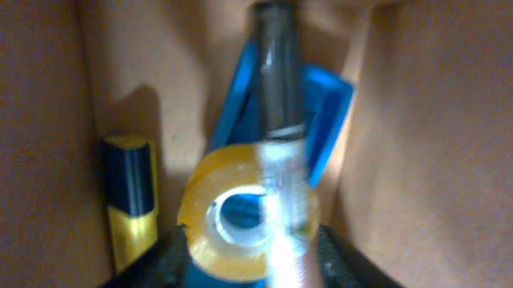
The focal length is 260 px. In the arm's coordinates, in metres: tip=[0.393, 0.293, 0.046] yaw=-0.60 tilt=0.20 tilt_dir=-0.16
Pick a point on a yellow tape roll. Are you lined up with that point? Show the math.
Yellow tape roll: pixel (225, 176)
Going straight down, the gripper lands at: (245, 208)
Offset right in the picture ≈ -0.008 m
Offset up in the picture ≈ 0.021 m
Picture right, in the arm's axes = (cos(yaw), sin(yaw)) = (cos(-0.60), sin(-0.60)) = (0.825, -0.565)
Picture up, in the arm's axes = (-sin(yaw), cos(yaw)) = (0.565, 0.825)
Move = offset right × picture right + offset up × picture up = -0.008 × (0.825, -0.565) + 0.021 × (0.565, 0.825) = (0.005, 0.022) m
Goal = tip + move = (0.393, 0.293) + (0.005, 0.022) = (0.398, 0.315) m
Length of the move = √(0.005² + 0.022²) = 0.023 m
Lined up (within 0.02 m)? 0.023 ≥ 0.02, so no
